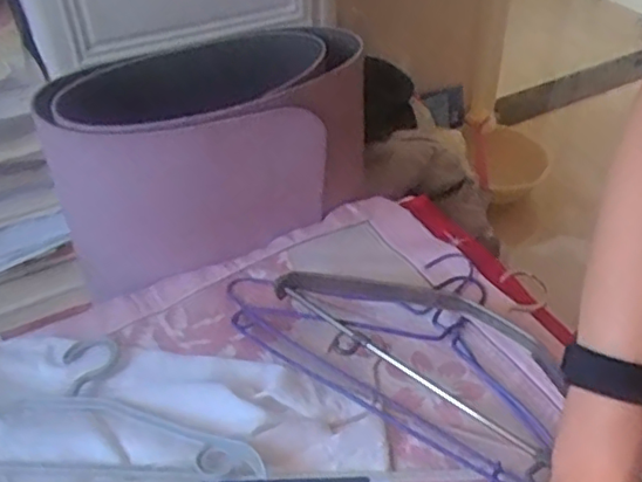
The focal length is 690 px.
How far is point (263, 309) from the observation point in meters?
0.757

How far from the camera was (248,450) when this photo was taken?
606 mm

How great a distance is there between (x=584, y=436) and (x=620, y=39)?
2.148 meters

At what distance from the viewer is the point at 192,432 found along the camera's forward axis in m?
0.619

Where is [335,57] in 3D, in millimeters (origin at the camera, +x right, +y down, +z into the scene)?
(17, -211, 792)

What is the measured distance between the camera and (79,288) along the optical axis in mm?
1110

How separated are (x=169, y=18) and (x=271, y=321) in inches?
15.35

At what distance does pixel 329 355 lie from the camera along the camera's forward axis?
0.715m

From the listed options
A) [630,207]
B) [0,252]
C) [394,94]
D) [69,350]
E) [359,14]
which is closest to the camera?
[630,207]

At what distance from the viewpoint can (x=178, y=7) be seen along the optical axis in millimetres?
832

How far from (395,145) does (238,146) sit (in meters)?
0.458

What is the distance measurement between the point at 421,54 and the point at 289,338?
0.934 meters

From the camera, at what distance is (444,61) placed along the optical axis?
5.059 ft

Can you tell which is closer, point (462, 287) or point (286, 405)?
point (286, 405)

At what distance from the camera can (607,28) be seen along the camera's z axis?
227.2 cm

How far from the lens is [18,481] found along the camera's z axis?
58.2 centimetres

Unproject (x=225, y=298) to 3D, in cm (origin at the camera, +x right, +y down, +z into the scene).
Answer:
(-10.6, 6.5, 76.8)

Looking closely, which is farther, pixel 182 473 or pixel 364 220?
pixel 364 220

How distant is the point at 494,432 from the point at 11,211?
2.388ft

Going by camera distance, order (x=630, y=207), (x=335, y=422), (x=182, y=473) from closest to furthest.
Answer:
(x=630, y=207) < (x=182, y=473) < (x=335, y=422)

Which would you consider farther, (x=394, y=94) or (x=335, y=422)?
(x=394, y=94)

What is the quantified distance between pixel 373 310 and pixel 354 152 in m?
0.245

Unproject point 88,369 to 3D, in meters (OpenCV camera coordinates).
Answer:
(-0.237, 0.131, 0.702)
